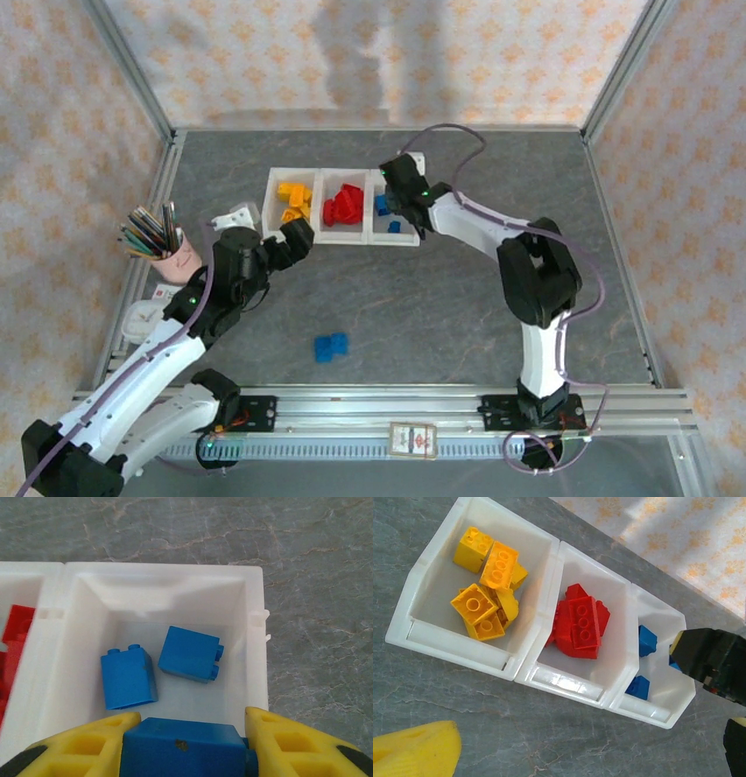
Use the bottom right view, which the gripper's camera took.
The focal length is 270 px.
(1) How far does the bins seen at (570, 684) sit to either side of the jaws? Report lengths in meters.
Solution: 0.023 meters to the left
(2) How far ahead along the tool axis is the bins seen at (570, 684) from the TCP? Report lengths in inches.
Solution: 7.1 inches
